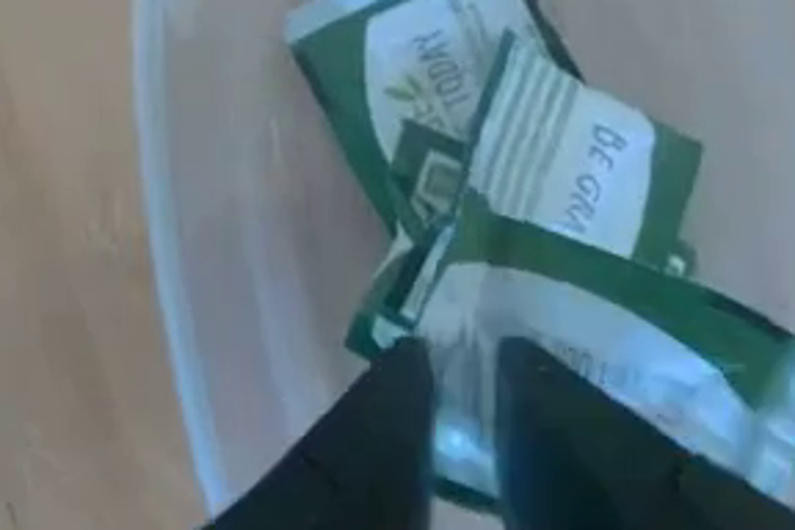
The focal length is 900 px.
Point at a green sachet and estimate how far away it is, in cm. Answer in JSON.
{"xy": [396, 37], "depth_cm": 13.1}
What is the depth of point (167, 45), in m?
0.141
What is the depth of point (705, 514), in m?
0.062
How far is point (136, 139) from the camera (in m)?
0.143
